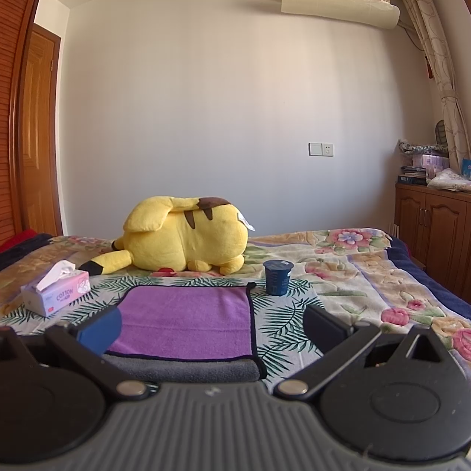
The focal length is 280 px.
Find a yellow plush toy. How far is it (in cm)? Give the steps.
Position in the image: (175, 233)
Edge pixels: (165, 197), (166, 267)
Apparent span = sqrt((166 - 165)^2 + (267 - 197)^2) = 70 px
Real span ≈ 20.9 cm
Distance = focal length * real span / apparent span = 280 * 20.9 / 70 = 83.6 cm
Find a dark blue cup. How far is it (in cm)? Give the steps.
Position in the image: (277, 269)
Edge pixels: (278, 259), (278, 295)
Apparent span = 295 - 259 = 36 px
Real span ≈ 7.9 cm
Distance = focal length * real span / apparent span = 280 * 7.9 / 36 = 61.4 cm
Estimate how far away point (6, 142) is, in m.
0.794
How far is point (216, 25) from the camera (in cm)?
144.8
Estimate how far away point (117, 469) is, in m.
0.032
